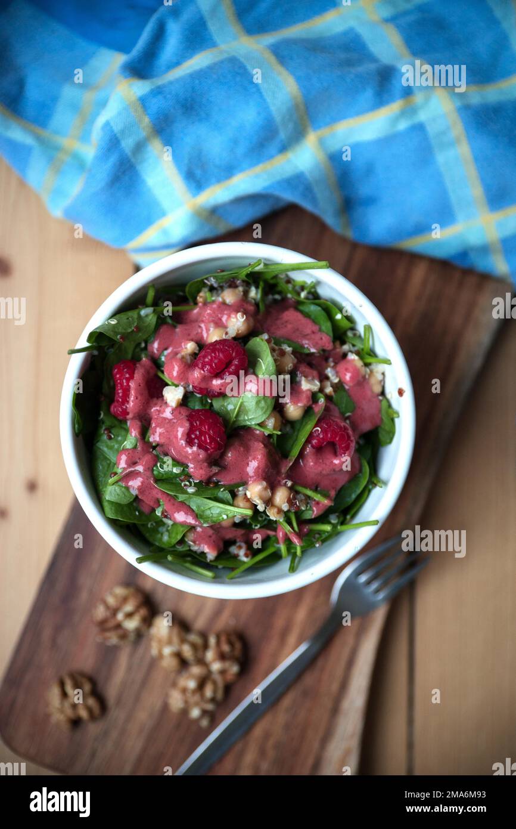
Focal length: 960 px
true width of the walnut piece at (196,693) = 27 mm.
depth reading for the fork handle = 505 mm.
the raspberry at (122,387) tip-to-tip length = 25 mm.
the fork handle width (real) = 12 mm.
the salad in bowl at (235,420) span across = 144 mm.
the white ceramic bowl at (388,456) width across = 156 mm.
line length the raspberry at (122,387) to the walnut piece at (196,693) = 184 mm.
